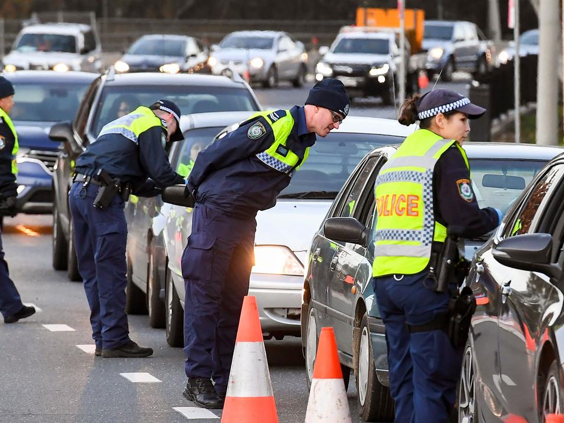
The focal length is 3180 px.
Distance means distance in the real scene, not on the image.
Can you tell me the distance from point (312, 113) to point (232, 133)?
584mm

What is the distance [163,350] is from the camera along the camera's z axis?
73.0ft

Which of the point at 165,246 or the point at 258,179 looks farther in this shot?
the point at 165,246

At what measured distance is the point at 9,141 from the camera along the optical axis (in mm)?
24724

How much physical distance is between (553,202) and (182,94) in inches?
677

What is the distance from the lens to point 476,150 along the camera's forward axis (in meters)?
17.4

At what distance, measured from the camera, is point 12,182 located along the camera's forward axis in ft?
81.7

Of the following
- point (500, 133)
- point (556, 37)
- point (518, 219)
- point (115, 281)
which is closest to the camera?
point (518, 219)

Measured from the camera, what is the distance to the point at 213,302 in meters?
17.7

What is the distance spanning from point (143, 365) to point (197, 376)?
10.6ft

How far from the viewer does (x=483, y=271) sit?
1382 cm

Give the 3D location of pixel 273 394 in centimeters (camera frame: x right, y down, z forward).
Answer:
(-5, 98, 1706)

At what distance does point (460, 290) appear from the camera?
47.0ft

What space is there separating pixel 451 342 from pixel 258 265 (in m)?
6.90

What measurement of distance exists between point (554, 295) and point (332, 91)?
5.78m

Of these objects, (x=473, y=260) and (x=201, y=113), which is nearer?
(x=473, y=260)

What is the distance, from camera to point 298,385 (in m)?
19.4

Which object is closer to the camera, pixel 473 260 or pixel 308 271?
pixel 473 260

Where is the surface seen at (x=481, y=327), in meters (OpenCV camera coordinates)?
(0.83, 0.49, 13.32)

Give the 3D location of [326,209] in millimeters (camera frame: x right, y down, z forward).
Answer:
(299, -14, 21451)

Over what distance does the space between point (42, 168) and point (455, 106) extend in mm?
25150

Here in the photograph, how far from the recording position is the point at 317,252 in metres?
18.6

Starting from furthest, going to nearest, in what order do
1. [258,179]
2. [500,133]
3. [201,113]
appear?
[500,133] > [201,113] > [258,179]
